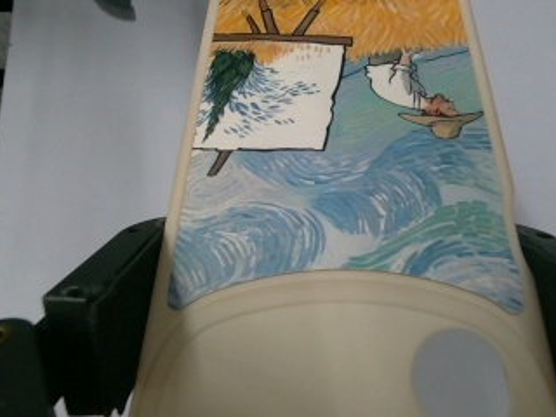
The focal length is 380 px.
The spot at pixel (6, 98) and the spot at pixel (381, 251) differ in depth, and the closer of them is the spot at pixel (381, 251).
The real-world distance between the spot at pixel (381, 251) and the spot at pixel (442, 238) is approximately 1.2 centimeters.
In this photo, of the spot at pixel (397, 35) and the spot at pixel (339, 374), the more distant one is the spot at pixel (397, 35).
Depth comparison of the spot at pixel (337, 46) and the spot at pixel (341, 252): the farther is the spot at pixel (337, 46).
